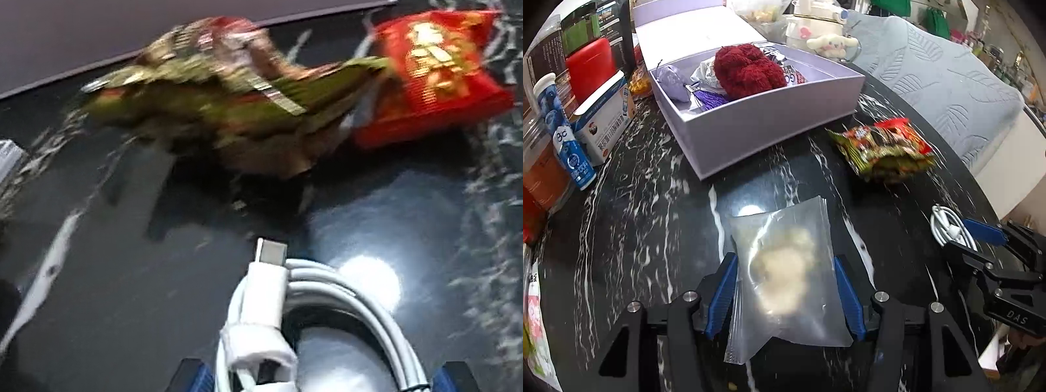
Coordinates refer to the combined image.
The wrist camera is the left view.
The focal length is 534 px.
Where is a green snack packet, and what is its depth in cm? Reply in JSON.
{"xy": [240, 100], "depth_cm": 14.6}
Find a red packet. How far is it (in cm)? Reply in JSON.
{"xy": [434, 74], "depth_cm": 16.9}
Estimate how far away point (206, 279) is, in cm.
15.7
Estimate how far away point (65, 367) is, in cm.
14.1
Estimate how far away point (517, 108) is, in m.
0.193
